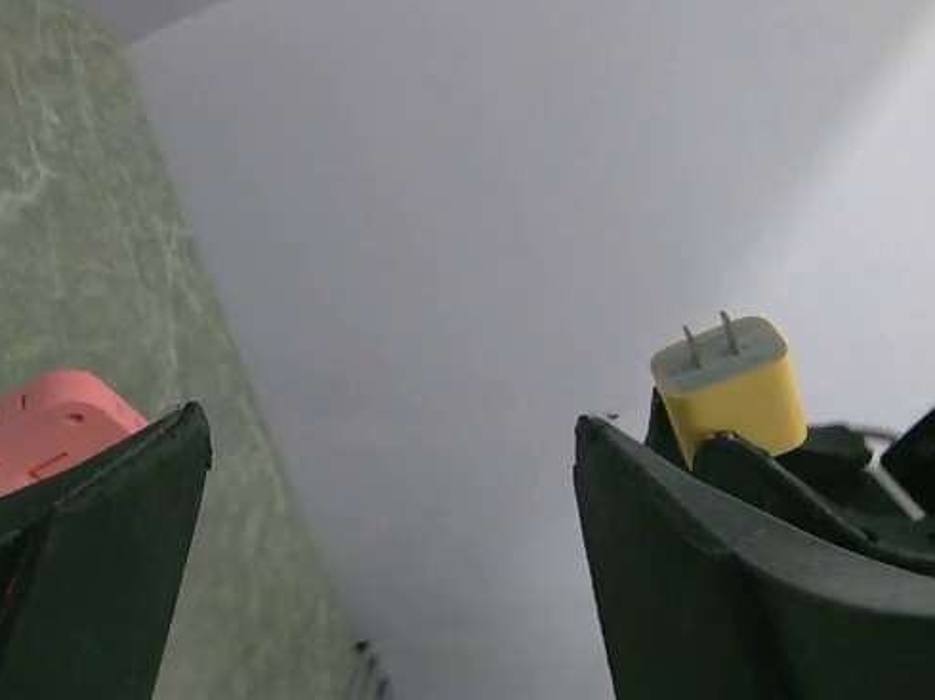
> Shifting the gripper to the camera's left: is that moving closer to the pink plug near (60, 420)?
yes
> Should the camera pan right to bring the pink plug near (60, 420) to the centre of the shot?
no
